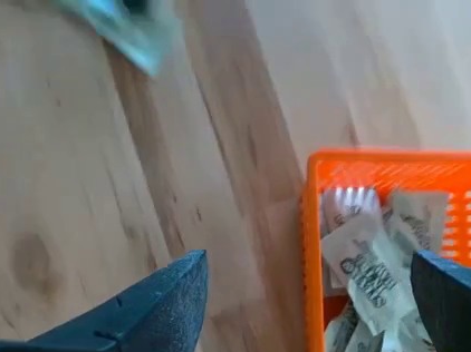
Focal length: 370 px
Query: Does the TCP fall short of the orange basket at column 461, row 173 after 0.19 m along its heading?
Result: Nope.
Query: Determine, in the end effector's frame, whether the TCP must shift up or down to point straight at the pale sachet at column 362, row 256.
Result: Down.
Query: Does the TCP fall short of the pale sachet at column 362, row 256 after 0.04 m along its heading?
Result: Yep.
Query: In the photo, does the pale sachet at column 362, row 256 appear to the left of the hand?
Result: Nope.
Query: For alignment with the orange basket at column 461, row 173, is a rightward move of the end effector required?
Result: Yep.
